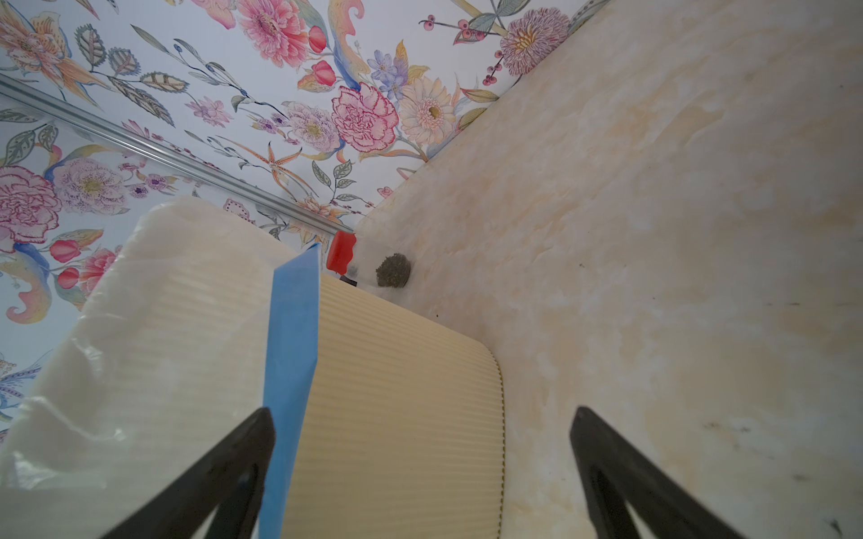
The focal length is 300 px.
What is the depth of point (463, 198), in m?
0.483
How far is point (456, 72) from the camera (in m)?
0.464
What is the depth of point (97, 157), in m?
0.717
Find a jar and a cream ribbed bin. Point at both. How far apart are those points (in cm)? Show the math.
Jar: at (391, 270), depth ≈ 54.7 cm
Cream ribbed bin: at (400, 465), depth ≈ 20.9 cm
Gap in the image plane ≈ 12.1 cm
Depth gap = 54.7 - 20.9 = 33.8 cm
Distance = sqrt(gap in the image plane^2 + depth gap^2) = sqrt(12.1^2 + 33.8^2) = 35.9 cm
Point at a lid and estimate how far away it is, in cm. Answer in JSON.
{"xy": [340, 257], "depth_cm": 49.2}
